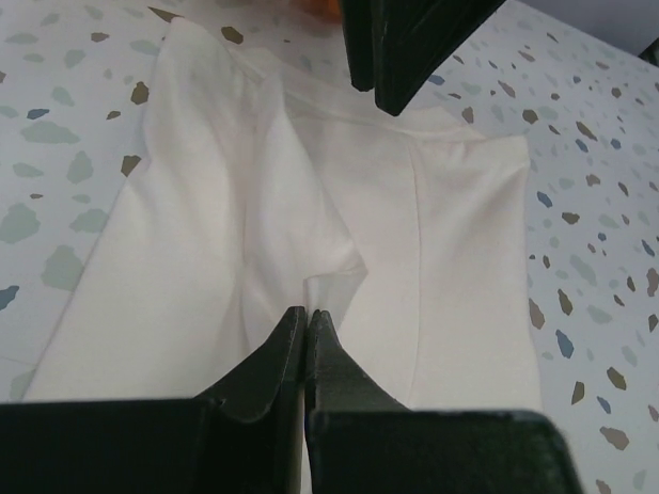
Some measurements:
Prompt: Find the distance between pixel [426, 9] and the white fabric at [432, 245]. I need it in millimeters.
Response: Approximately 137 millimeters.

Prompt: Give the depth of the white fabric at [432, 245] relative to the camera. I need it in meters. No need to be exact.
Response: 0.27 meters from the camera.

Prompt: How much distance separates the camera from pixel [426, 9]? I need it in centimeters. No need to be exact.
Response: Maybe 18 centimeters.

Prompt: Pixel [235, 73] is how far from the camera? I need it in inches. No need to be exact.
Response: It's 11 inches away.

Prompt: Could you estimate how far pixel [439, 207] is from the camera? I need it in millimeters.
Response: About 283 millimeters from the camera.

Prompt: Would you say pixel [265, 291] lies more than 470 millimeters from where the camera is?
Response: no

